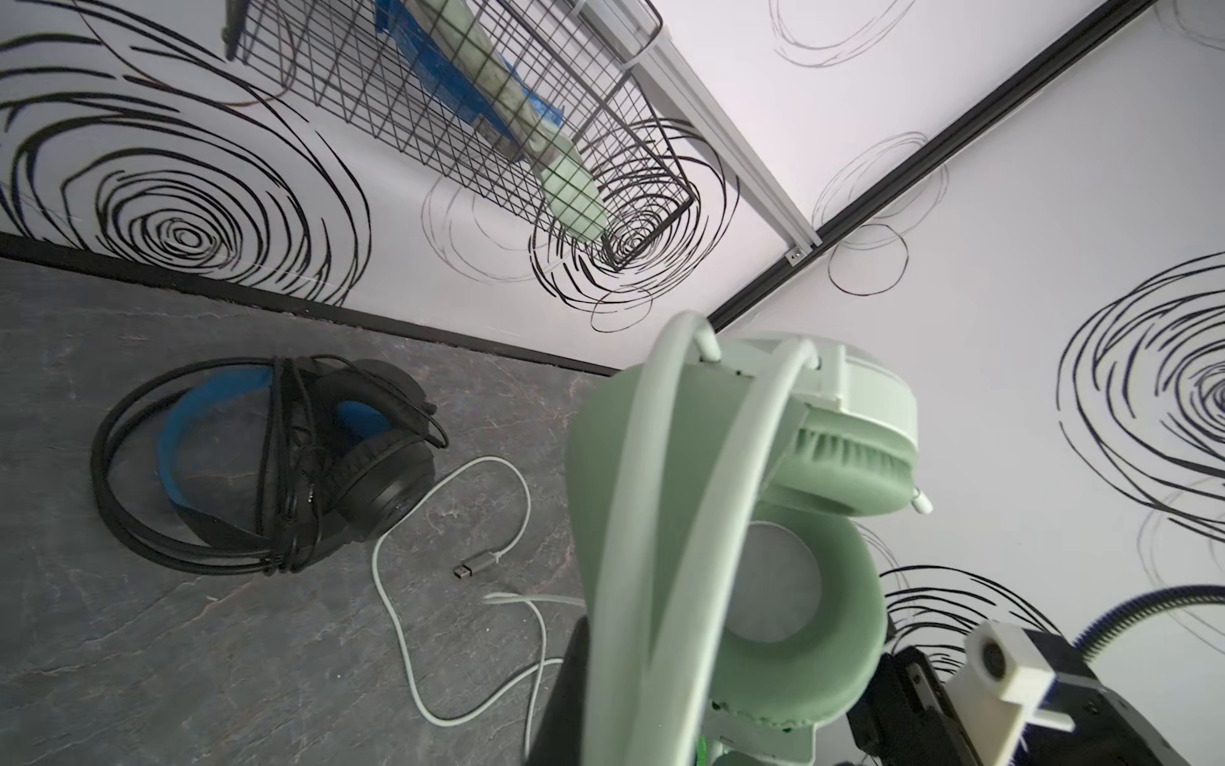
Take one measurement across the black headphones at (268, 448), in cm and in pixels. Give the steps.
Real span ≈ 17.5 cm
Endpoints: (265, 358), (273, 572)
Apparent span = sqrt((273 - 265)^2 + (572 - 358)^2) = 214 px
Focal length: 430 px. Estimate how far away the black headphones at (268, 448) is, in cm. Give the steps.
Distance from the camera = focal length * real span / apparent span = 430 * 17.5 / 214 = 35.2 cm
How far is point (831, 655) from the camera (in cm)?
16.0
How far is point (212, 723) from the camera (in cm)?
28.5
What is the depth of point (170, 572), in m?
0.305
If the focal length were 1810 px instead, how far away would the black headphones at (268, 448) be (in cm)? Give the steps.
Distance from the camera = focal length * real span / apparent span = 1810 * 17.5 / 214 = 148.0 cm
